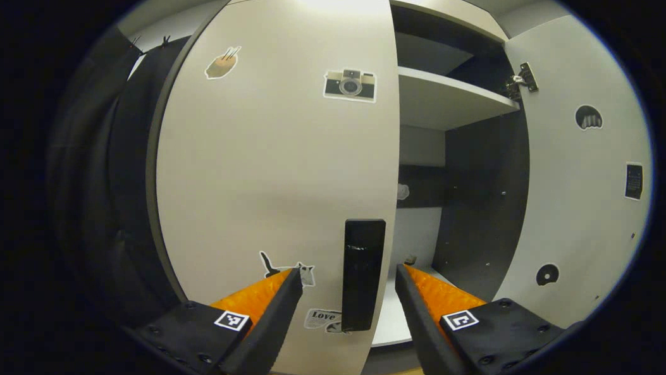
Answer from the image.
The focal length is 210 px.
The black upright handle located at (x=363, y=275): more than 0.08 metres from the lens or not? Yes.
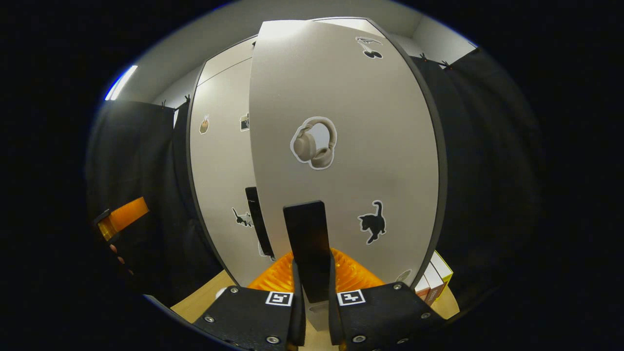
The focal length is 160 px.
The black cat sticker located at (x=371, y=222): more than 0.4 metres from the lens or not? No.
